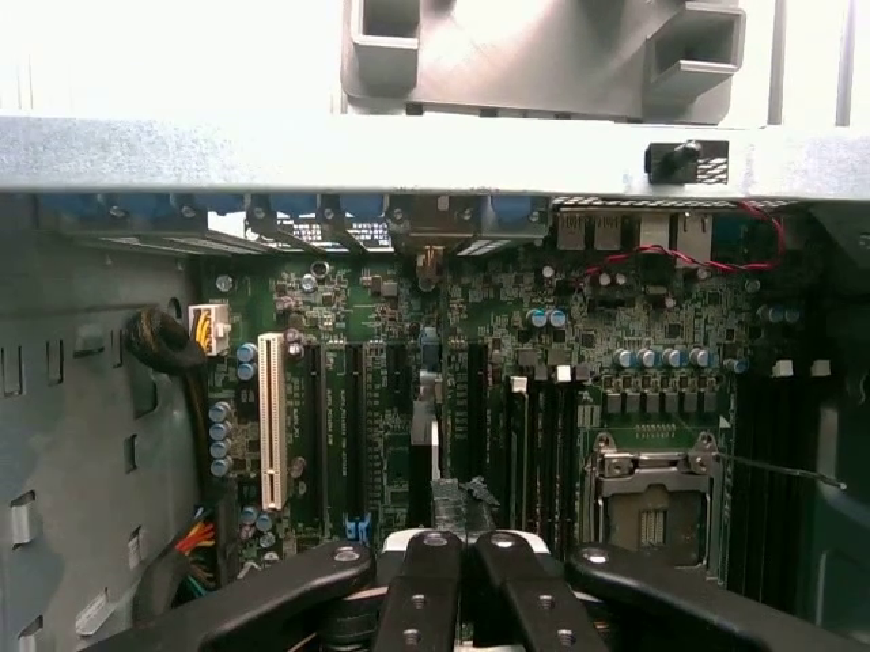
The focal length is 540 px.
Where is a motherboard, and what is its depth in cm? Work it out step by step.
Pixel: (558, 372)
Endpoints: (209, 379), (735, 396)
Size in pixels = √((735 - 209)² + (396 - 379)²) = 526 px
Actual size ≈ 27.4 cm
Distance = focal length · actual size / size in pixels = 540 · 27.4 / 526 = 28.1 cm
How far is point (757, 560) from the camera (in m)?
0.289
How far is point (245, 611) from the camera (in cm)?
8.2
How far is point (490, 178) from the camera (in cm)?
11.9
